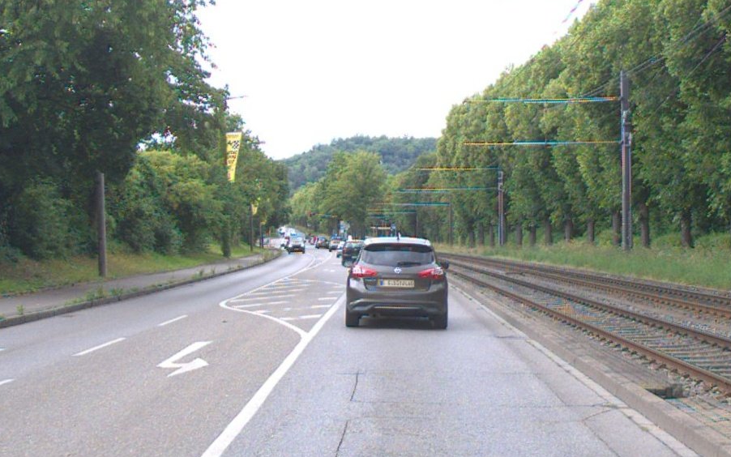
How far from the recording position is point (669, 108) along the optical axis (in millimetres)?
58565

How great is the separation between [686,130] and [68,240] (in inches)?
991

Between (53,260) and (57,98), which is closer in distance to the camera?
(57,98)

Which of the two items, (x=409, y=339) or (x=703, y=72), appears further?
(x=703, y=72)

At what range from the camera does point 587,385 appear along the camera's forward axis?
540 inches

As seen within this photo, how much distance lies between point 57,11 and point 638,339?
66.9ft

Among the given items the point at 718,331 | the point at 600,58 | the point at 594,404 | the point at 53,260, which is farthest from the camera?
the point at 600,58

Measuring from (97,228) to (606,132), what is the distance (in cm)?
2640

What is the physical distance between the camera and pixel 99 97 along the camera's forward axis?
4205cm

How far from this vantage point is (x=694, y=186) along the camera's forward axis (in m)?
56.3

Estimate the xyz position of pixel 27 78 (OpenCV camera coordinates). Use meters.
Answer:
(-8.97, -3.83, 35.49)

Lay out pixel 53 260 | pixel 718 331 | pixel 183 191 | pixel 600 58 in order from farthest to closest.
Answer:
pixel 183 191 → pixel 600 58 → pixel 53 260 → pixel 718 331

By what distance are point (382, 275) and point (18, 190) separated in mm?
24729

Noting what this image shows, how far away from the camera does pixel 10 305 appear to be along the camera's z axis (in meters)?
30.9

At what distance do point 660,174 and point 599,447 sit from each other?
50260 mm

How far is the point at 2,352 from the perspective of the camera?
61.5 feet

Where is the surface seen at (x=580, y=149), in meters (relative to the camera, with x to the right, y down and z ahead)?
(12.24, -4.26, 73.89)

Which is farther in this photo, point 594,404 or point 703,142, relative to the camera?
point 703,142

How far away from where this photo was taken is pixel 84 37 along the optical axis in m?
41.5

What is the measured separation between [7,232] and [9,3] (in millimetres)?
10952

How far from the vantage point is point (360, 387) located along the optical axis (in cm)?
1344

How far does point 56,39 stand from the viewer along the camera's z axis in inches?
1455

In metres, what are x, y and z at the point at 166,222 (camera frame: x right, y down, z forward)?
(-10.81, -0.32, 72.07)
